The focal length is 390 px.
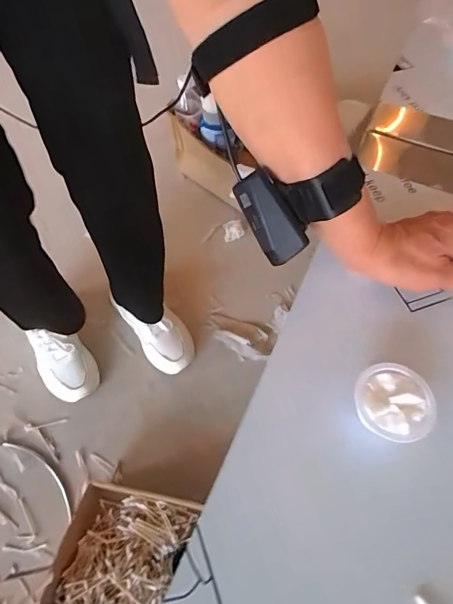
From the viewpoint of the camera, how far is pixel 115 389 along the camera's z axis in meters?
0.774

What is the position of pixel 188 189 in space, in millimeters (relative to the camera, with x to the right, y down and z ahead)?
(-97, -284, 995)

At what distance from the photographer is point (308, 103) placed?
26.2 centimetres

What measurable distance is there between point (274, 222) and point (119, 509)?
585mm

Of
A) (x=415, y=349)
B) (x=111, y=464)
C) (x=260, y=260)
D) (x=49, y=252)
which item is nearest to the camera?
(x=415, y=349)

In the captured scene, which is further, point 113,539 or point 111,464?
point 111,464

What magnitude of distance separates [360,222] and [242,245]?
2.119 ft

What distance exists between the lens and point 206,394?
0.764m

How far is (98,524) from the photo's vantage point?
25.25 inches

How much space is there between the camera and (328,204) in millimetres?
298

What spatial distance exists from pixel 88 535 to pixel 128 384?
0.258m

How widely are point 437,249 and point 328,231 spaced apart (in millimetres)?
85

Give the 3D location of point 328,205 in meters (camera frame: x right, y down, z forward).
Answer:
(0.077, -0.073, 0.298)

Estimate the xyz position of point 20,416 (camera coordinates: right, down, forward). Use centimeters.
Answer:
(-38.5, 21.4, 73.5)

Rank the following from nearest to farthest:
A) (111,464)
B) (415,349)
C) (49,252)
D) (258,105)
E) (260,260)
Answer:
1. (258,105)
2. (415,349)
3. (49,252)
4. (111,464)
5. (260,260)

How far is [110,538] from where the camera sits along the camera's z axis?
0.630 m

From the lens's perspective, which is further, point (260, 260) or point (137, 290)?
point (260, 260)

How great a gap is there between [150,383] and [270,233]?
55.4 cm

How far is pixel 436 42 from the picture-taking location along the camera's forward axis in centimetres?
55.3

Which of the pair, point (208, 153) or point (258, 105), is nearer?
point (258, 105)

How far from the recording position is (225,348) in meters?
0.808

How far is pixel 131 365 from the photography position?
0.796m

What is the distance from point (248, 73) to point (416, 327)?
0.782 feet
